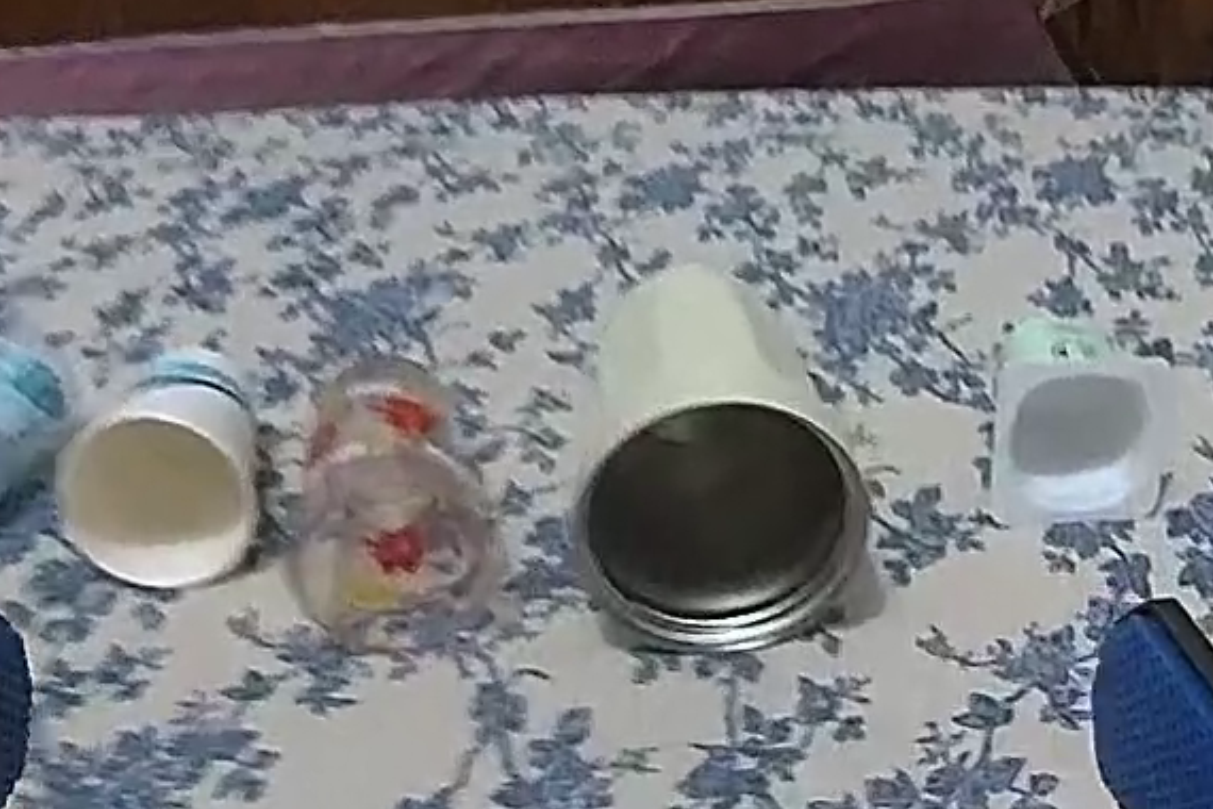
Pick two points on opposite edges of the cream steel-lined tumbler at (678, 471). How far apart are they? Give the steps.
Real size: about 8.6 cm
Opposite edges: (569, 511), (825, 418)
Size in the image = sqrt((825 - 569)^2 + (511 - 418)^2) = 272 px
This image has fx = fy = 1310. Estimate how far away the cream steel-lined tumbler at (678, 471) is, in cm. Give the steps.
Distance = focal length * real size / size in the image = 1310 * 8.6 / 272 = 41.4 cm
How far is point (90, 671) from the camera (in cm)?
41.3
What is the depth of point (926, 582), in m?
0.419
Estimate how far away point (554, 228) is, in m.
0.698
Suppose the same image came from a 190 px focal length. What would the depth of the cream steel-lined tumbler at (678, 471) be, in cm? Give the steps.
Distance = focal length * real size / size in the image = 190 * 8.6 / 272 = 6.0 cm
